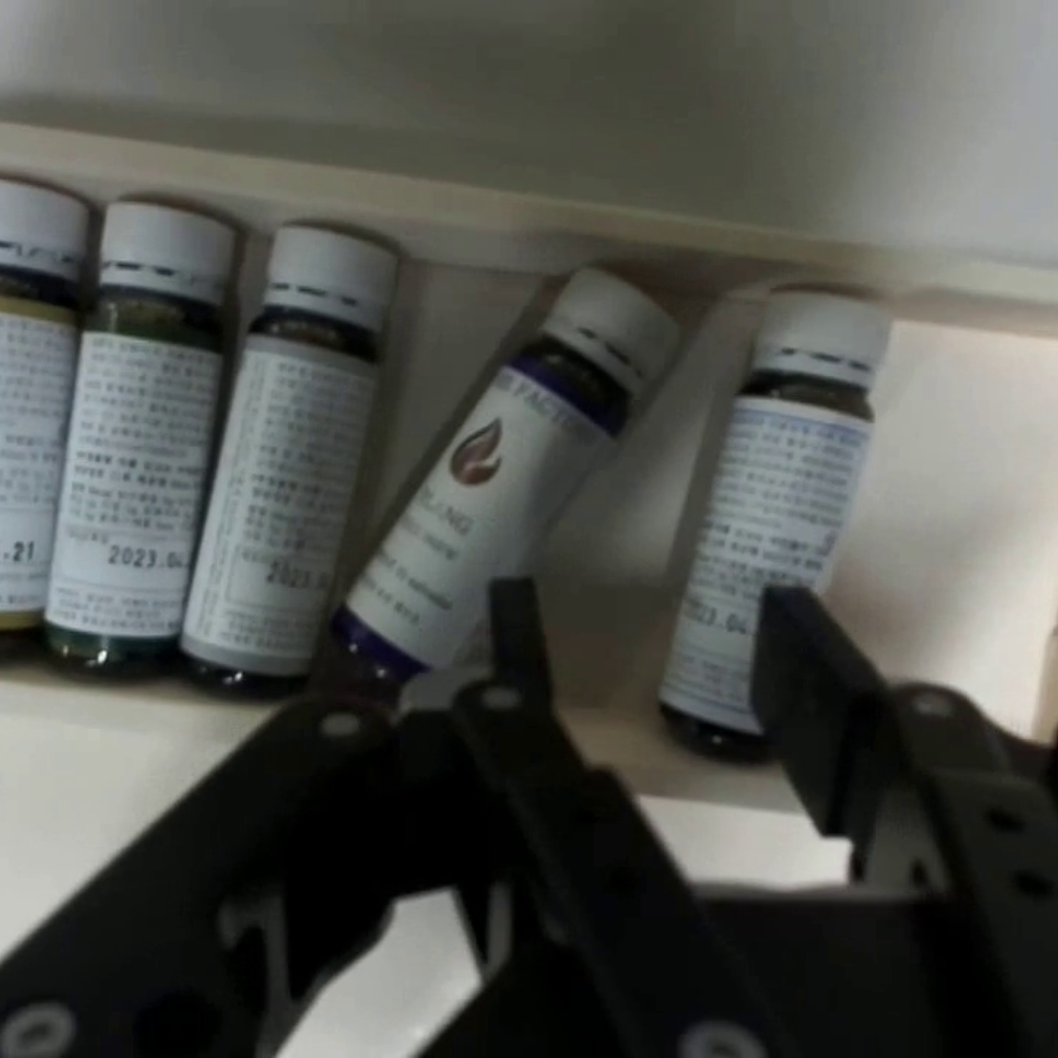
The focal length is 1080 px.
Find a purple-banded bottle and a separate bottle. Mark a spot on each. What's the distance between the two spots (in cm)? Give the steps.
Purple-banded bottle: at (482, 498), depth ≈ 17.8 cm
Separate bottle: at (775, 498), depth ≈ 17.7 cm
Offset in the image plane ≈ 4.8 cm
Depth offset = 17.8 - 17.7 = 0.1 cm
Total distance = sqrt(offset in the image plane^2 + depth offset^2) = sqrt(4.8^2 + 0.1^2) = 4.8 cm
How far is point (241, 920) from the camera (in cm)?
9.2
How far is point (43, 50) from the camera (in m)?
0.196
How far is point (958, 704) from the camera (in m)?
0.127
